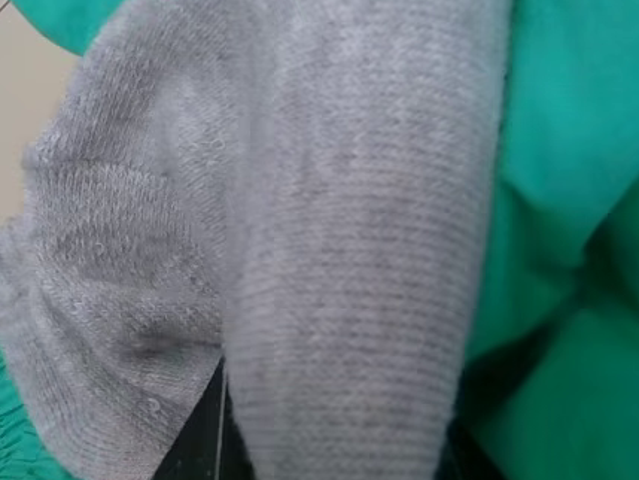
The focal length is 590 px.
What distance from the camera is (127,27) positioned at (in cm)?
9.6

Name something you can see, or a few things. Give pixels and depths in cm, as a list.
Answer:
- socks (320, 225): 5.7 cm

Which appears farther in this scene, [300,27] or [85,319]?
[85,319]

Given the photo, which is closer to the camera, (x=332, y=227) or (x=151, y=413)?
(x=332, y=227)

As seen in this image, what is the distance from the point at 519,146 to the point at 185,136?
53 millimetres

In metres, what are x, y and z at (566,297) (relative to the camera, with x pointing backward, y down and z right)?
(-0.073, 0.007, 0.030)

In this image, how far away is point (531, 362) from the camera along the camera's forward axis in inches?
3.00

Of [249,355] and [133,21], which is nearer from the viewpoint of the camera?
[249,355]

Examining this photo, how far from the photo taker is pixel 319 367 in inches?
2.16

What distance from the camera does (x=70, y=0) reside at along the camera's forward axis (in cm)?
12.4

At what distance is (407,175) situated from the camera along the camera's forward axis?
0.188 feet

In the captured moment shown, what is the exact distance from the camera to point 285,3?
6.7cm

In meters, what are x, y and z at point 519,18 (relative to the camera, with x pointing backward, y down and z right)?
(-0.067, -0.024, 0.022)

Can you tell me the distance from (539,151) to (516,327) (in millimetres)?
22

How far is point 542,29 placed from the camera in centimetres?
6.6

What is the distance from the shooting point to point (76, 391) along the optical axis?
3.80 inches

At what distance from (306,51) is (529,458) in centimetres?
5.6

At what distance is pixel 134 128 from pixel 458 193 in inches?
2.43
